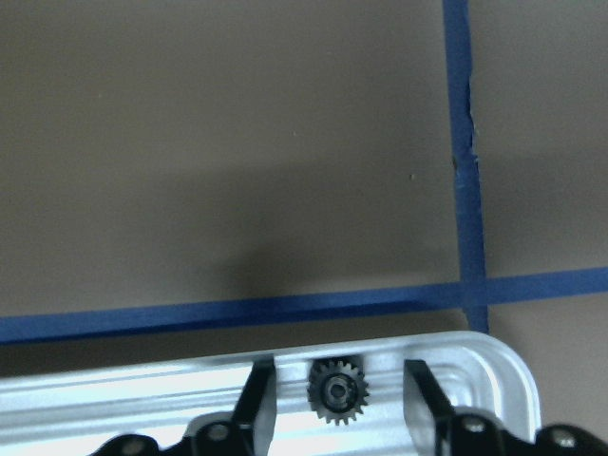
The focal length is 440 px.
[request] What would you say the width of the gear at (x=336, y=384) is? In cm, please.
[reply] 2.0 cm
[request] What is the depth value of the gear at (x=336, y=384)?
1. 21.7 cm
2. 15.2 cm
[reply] 2
